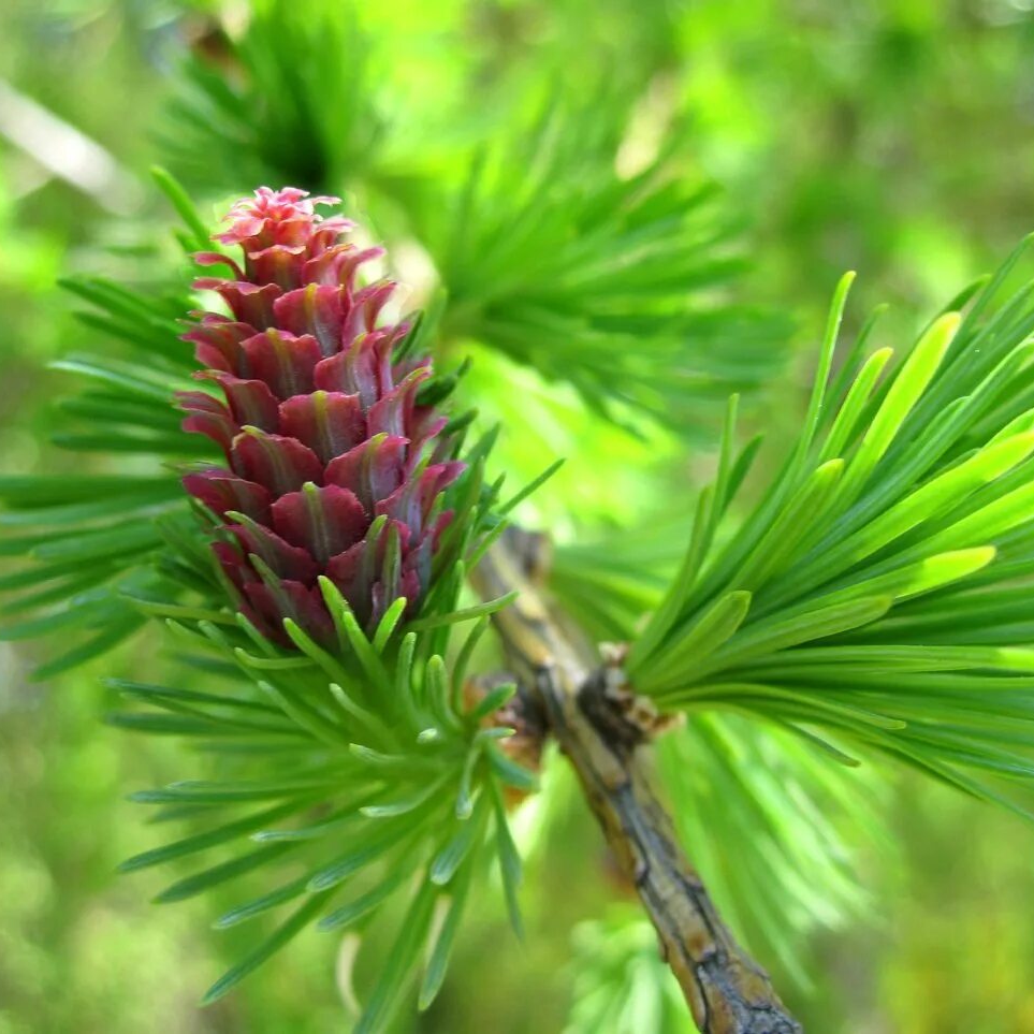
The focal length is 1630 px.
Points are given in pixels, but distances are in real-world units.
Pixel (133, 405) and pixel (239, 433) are 2cm apart.
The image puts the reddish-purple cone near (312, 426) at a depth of 8cm.
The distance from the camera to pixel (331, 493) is 8cm.
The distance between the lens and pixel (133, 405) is 10cm.
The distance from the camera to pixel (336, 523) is 8cm.
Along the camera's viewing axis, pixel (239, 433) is 8cm out.
